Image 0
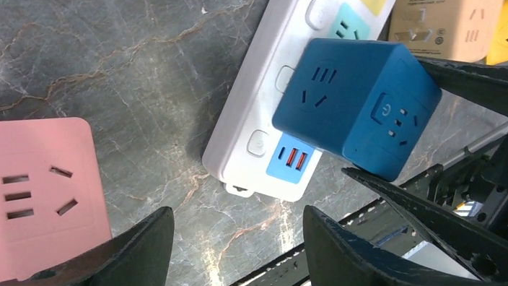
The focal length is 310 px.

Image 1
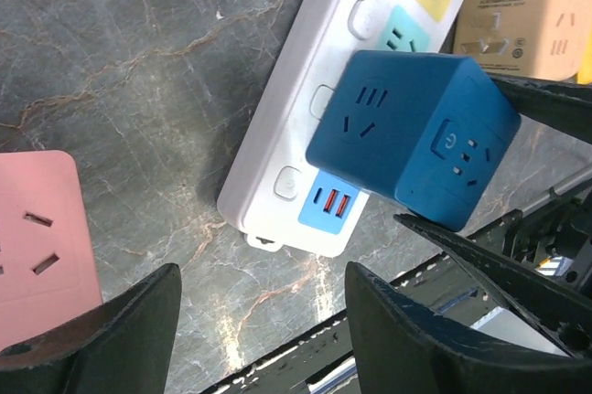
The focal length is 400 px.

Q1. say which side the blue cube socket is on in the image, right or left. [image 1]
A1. right

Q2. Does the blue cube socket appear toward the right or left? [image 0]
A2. right

